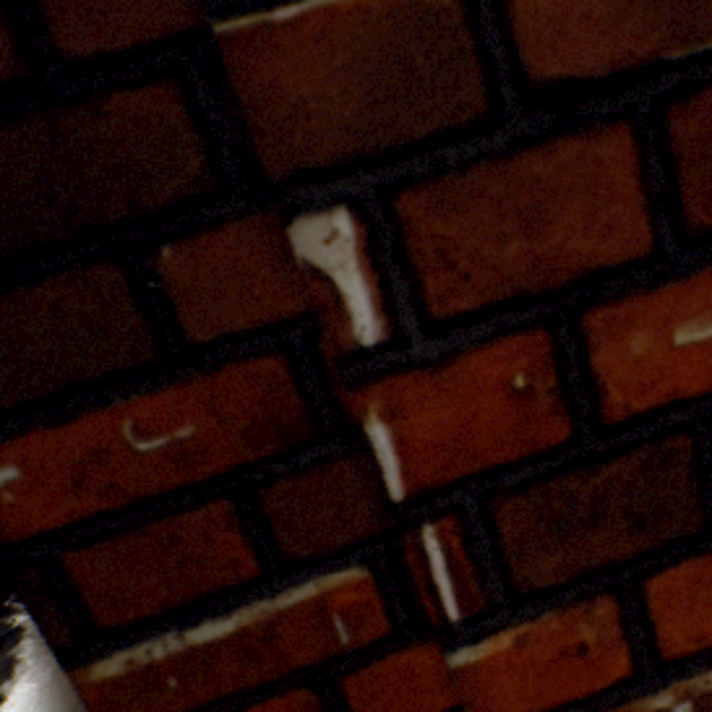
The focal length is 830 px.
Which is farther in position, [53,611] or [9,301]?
[53,611]

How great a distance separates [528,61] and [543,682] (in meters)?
0.38

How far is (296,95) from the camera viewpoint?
0.44 metres

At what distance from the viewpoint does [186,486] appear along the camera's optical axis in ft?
2.12

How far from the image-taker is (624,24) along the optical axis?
440 mm

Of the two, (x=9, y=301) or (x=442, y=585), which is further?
(x=9, y=301)

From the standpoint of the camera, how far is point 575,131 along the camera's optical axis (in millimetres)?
451

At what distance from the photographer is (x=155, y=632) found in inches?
26.4

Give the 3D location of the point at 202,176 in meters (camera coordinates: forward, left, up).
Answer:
(0.60, 0.10, 0.11)

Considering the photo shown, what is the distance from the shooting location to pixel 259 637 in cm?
68

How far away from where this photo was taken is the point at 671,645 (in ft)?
1.75

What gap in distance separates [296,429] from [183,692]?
25 cm

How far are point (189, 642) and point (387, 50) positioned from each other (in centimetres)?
47

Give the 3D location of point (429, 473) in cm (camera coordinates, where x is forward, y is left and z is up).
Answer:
(49, -4, -7)

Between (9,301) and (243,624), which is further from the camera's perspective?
(243,624)

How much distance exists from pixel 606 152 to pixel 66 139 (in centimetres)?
34

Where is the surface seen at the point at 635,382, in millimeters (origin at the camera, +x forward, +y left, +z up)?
(485, -169, -16)

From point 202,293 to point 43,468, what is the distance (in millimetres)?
172

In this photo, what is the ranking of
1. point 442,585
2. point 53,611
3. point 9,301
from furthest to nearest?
point 53,611 → point 9,301 → point 442,585

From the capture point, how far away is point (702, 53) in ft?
1.46

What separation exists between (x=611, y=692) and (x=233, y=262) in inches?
15.7

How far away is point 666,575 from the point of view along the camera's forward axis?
519 millimetres

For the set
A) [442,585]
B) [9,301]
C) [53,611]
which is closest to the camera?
[442,585]
